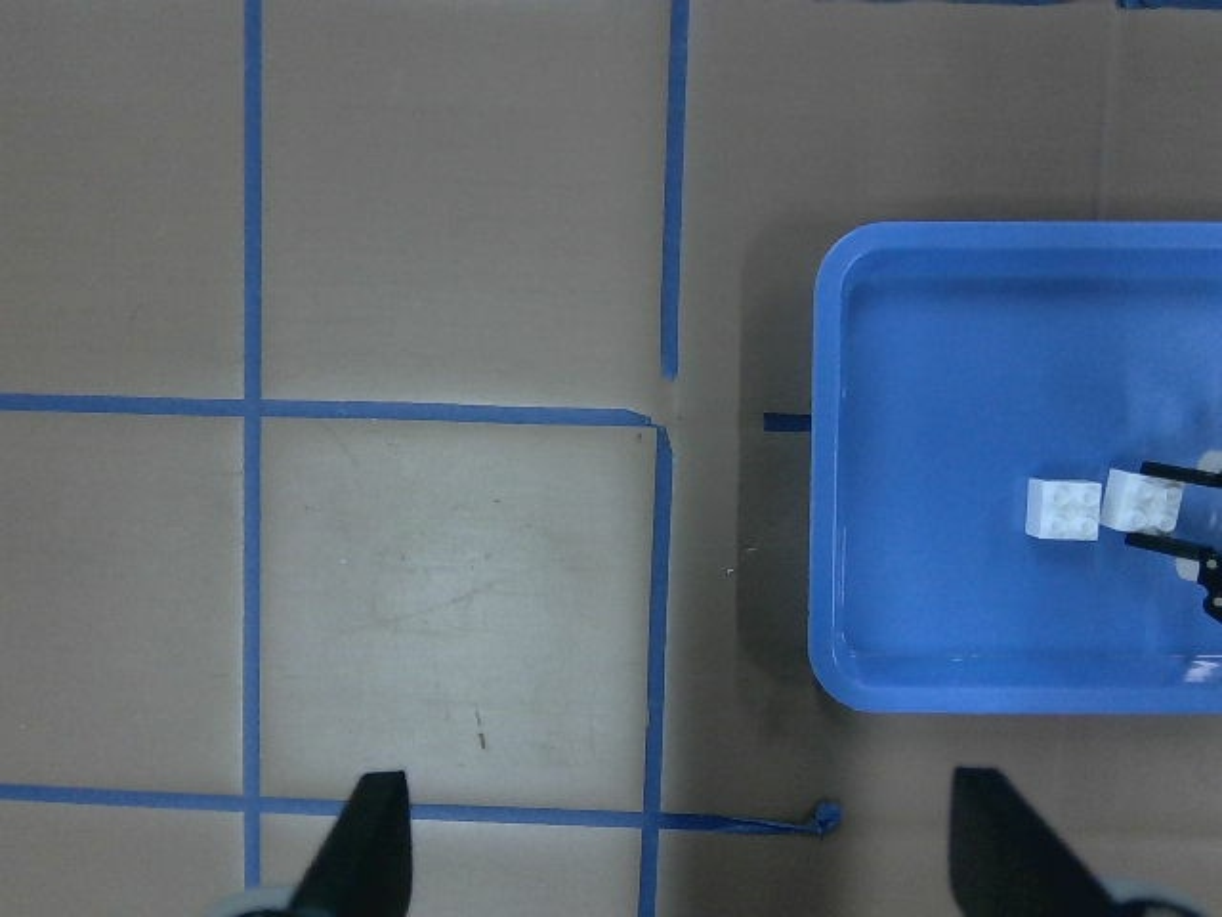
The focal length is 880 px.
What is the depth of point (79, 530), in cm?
52.5
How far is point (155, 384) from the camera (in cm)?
51.7
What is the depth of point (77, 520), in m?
0.52
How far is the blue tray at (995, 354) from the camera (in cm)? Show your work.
Physical size: about 26.2 cm
Edge pixels: (1015, 224), (1015, 711)
Apparent size = 711 - 224 = 487 px
Depth = focal length * physical size / apparent size = 880 * 26.2 / 487 = 47.3 cm
